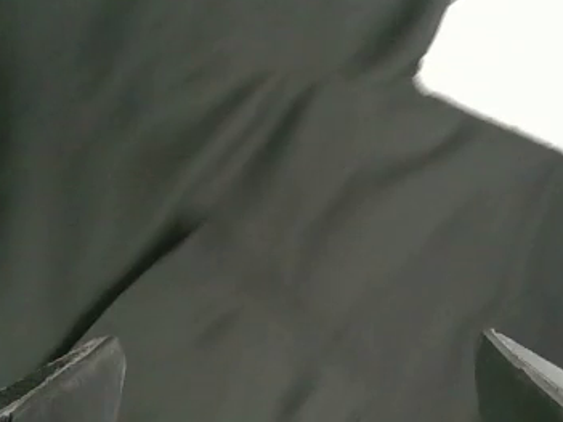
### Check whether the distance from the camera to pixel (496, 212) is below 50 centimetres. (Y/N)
Y

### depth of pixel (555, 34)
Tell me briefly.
Roughly 36.8 centimetres from the viewpoint.

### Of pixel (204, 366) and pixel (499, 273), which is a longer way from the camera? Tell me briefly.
Farther: pixel (499, 273)

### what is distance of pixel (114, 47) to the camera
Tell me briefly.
25.8 centimetres, roughly.

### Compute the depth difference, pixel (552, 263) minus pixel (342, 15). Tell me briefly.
Depth difference is 8.1 centimetres.

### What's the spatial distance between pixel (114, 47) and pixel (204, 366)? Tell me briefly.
It comes to 14.2 centimetres.

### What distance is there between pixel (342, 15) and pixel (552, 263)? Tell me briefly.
Looks like 20.4 centimetres.

